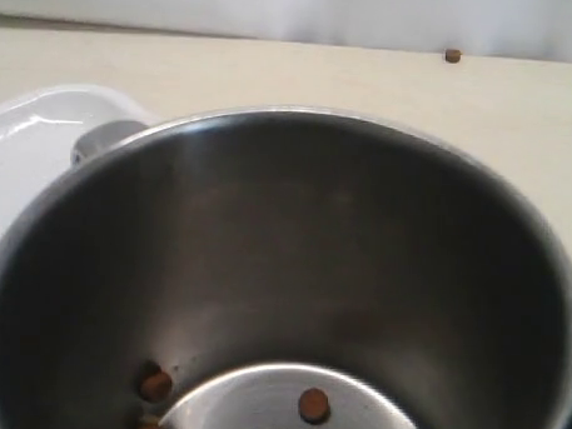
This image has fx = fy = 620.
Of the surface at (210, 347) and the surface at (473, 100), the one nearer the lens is the surface at (210, 347).
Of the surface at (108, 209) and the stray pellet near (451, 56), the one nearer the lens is the surface at (108, 209).
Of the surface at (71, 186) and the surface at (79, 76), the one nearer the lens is the surface at (71, 186).
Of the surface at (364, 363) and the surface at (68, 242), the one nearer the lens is the surface at (68, 242).
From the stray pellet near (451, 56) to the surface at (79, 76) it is 18.4 centimeters.
